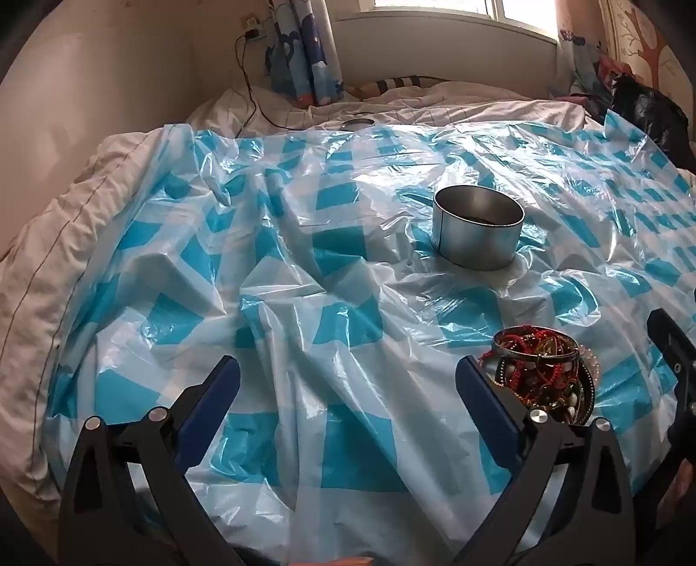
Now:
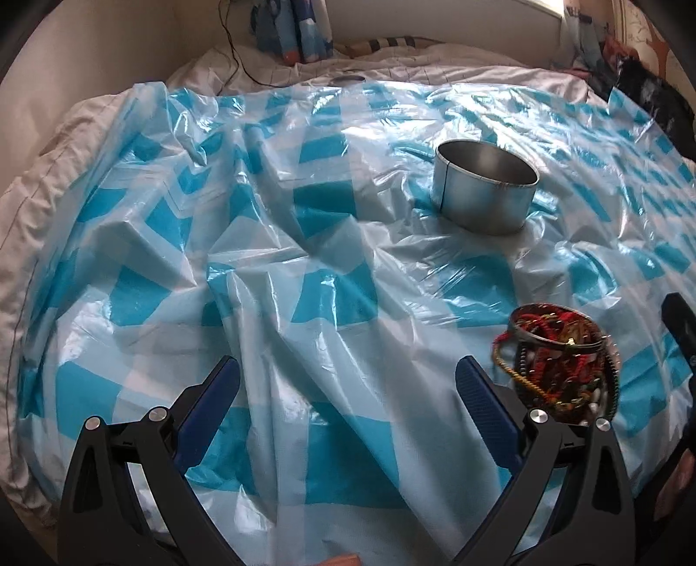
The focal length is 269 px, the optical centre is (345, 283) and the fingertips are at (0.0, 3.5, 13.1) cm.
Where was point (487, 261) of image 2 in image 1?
[476, 292]
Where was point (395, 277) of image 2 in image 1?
[398, 309]
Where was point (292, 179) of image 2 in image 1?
[311, 224]
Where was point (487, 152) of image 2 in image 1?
[481, 195]
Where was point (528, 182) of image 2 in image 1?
[514, 222]
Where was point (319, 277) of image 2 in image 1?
[335, 308]
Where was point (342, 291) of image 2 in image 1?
[354, 319]
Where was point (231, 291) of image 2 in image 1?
[262, 318]
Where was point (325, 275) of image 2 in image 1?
[340, 307]
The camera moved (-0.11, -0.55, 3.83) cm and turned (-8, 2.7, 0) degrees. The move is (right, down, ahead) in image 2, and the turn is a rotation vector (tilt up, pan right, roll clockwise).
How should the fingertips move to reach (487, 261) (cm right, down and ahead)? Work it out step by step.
Match in image 1: (476, 292)
Lens distortion: significant, but it mostly cancels in the depth
Corrected for the turn = (476, 292) rotated by (8, -2.7, 0) degrees = (461, 255)
Shift in x = 461 - 487 = -26 px
Pixels from centre = 461 - 345 = 116 px
Depth = (focal length × move right - pixels from centre × move ahead) / shift = (269 × (-0.11) - 116 × 3.83) / (-26) = (-29.59 - 444.28) / (-26) = -473.87 / (-26) = 18.2 cm
Right of the camera ≈ 10.7 cm
Down from the camera ≈ -1.7 cm
From the fingertips = (right, down, depth) - fingertips = (10.7, -1.7, 18.2) - (0.0, 3.5, 13.1) = (10.7, -5.2, 5.1) cm
Would closing now pinch that exact spot? no
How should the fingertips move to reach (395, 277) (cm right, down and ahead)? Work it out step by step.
Match in image 1: (398, 309)
Lens distortion: small
Corrected for the turn = (398, 309) rotated by (8, -2.7, 0) degrees = (385, 271)
Shift in x = 385 - 395 = -10 px
Pixels from centre = 385 - 345 = 40 px
Depth = (focal length × move right - pixels from centre × move ahead) / shift = (269 × (-0.11) - 40 × 3.83) / (-10) = (-29.59 - 153.2) / (-10) = -182.79 / (-10) = 18.3 cm
Right of the camera = (x - centre x) × depth / focal length = (395 - 345) × 18.3 / 269 = 3.4 cm
Down from the camera = (y - centre y) × depth / focal length = (277 - 283) × 18.3 / 269 = -0.4 cm
From the fingertips = (right, down, depth) - fingertips = (3.4, -0.4, 18.3) - (0.0, 3.5, 13.1) = (3.4, -3.9, 5.2) cm
Would closing now pinch that exact spot? no
